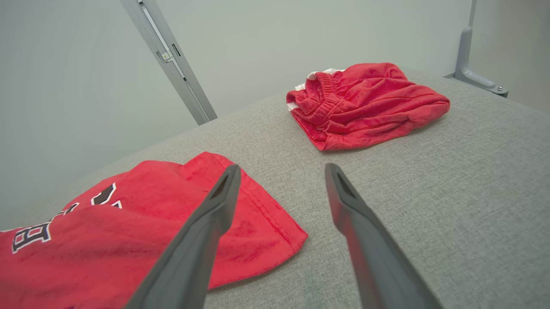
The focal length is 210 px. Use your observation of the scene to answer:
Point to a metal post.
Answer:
[171, 60]

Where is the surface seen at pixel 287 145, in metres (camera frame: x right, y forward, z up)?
(0.017, 0.270, 0.011)

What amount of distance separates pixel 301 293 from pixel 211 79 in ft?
2.031

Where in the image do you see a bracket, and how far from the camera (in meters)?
(472, 73), 0.791 meters

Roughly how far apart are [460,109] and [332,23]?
50.0 cm

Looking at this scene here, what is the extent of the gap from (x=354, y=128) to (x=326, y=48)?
51.5cm

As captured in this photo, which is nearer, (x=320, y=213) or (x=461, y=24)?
(x=320, y=213)

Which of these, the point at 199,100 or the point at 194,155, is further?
the point at 199,100

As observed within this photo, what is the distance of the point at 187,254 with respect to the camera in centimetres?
6.5

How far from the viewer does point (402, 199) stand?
7.00 inches

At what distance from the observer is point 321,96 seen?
296mm

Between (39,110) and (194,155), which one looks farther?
(39,110)

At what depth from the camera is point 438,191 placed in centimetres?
17.4

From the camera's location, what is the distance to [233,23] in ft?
1.846

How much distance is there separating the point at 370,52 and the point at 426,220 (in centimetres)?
68.7

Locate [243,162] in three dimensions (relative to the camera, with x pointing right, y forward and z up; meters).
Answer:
(-0.039, 0.270, -0.010)

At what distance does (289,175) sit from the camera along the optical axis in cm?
22.9

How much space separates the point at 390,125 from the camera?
22.7cm

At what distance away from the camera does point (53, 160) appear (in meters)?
0.649
